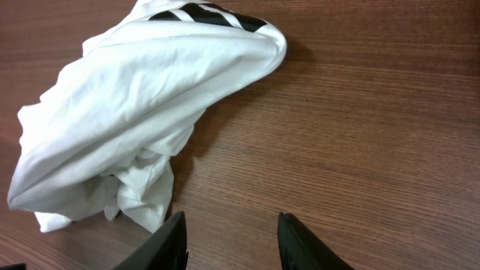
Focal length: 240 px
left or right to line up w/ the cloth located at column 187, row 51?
Left.
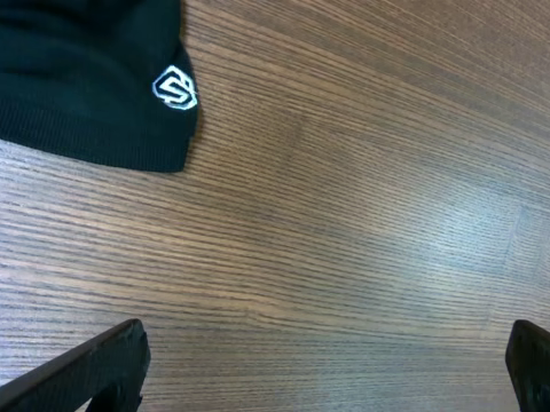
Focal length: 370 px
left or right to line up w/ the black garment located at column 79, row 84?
Left.
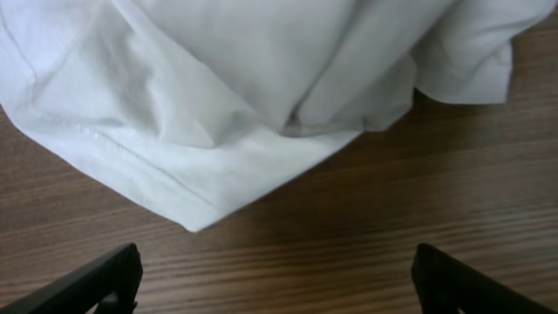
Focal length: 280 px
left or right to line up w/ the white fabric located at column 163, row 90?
Left.
